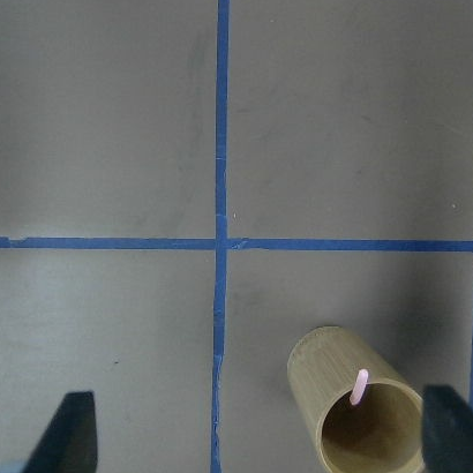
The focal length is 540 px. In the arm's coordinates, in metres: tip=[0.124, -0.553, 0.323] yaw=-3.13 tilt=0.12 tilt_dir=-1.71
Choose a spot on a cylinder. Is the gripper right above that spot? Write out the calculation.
Cylinder: at (368, 442)
Where the gripper would land: (224, 273)
Gap right in the picture ≈ 0.112 m
Gap up in the picture ≈ -0.131 m
Picture right, in the arm's axes = (cos(yaw), sin(yaw)) = (cos(-3.13), sin(-3.13)) = (-1.000, -0.012)
Picture up, in the arm's axes = (-sin(yaw), cos(yaw)) = (0.012, -1.000)
Move = gap right × picture right + gap up × picture up = 0.112 × (-1.000, -0.012) + (-0.131) × (0.012, -1.000) = (-0.114, 0.130) m
New position = tip + move = (0.124, -0.553) + (-0.114, 0.130) = (0.010, -0.423) m
Length of the move = √((-0.114)² + 0.130²) = 0.173 m
Lined up (within 0.02 m)? 0.173 ≥ 0.02, so no
